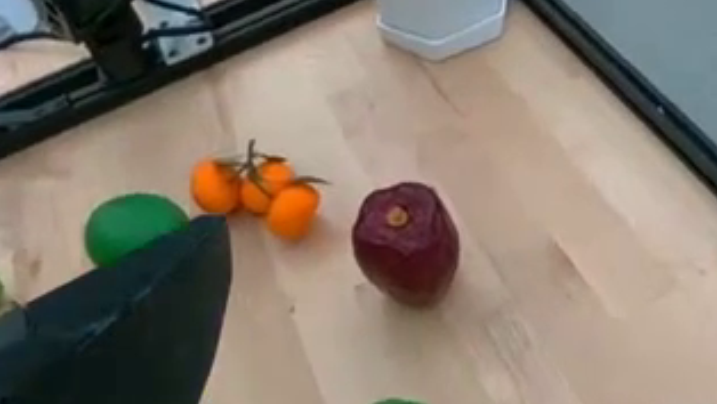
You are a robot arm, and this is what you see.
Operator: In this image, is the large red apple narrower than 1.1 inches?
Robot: no
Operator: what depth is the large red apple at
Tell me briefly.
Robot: The camera sees the large red apple at a depth of 17.8 inches.
